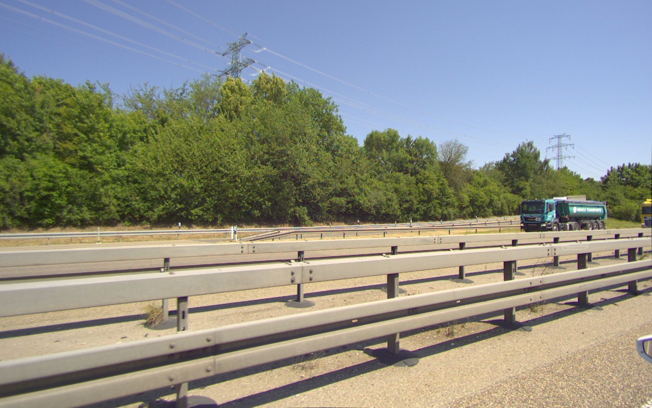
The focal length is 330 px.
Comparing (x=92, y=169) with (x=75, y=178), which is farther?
(x=92, y=169)

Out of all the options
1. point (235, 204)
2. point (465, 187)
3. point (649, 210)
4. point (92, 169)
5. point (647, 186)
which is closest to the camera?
point (92, 169)

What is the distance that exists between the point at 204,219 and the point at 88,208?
942 cm

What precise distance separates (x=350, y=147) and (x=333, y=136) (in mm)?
3041

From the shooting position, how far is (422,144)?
2252 inches

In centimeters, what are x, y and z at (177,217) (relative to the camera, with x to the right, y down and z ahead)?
(-1421, 102, 3147)

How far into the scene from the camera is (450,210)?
56.1m

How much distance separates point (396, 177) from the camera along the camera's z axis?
52.8 m

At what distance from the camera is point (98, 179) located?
26715 millimetres

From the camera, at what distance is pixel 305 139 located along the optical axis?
39882 mm

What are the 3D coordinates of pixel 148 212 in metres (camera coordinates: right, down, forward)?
(-15.59, 0.48, 28.95)

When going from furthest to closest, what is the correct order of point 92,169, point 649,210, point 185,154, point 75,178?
point 649,210, point 185,154, point 92,169, point 75,178

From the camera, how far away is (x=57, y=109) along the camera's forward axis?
3046 centimetres

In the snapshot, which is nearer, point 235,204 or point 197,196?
point 197,196

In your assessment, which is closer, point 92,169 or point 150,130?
point 92,169

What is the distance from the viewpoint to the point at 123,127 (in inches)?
1143

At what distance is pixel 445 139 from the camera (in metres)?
61.7

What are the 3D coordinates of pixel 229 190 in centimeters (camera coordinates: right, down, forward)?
(-995, -150, 3348)

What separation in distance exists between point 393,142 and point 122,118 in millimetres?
39292

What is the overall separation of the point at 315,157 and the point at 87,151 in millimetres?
23632

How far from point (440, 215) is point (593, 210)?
83.7 feet

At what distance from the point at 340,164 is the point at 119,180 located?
79.2ft

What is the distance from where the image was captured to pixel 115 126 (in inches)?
1203
